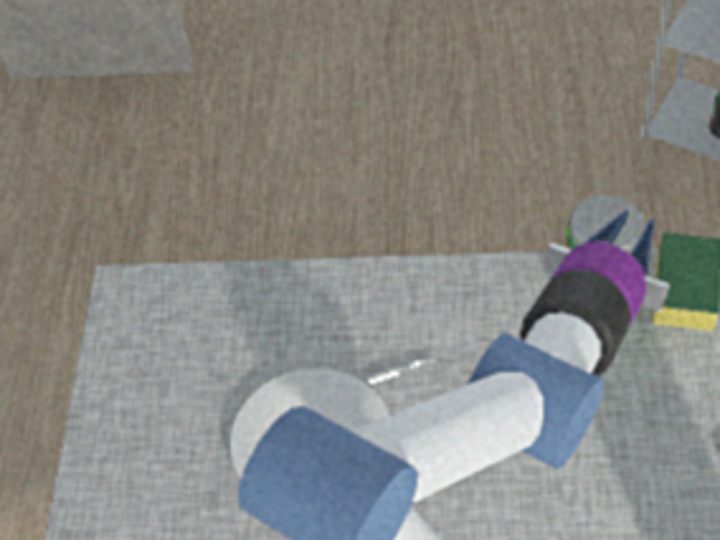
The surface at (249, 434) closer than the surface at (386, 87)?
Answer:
Yes
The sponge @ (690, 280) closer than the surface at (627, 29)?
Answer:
Yes
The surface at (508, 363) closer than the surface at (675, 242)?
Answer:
Yes
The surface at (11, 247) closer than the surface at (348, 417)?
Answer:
No
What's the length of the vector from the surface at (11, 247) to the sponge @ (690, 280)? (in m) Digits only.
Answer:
1.70
